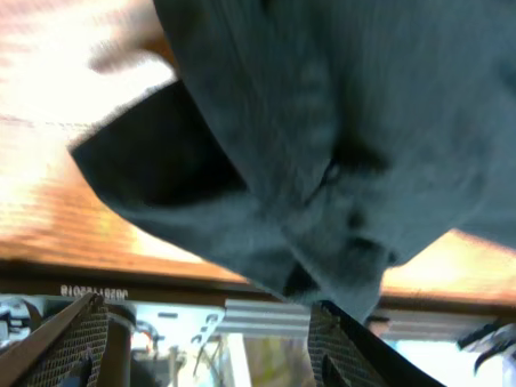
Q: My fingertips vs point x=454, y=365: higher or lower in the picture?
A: higher
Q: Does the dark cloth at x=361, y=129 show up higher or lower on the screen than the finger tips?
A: higher
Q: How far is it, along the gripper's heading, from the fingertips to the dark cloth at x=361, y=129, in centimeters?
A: 11.5
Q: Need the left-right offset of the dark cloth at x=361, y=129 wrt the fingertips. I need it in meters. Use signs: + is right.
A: 0.079
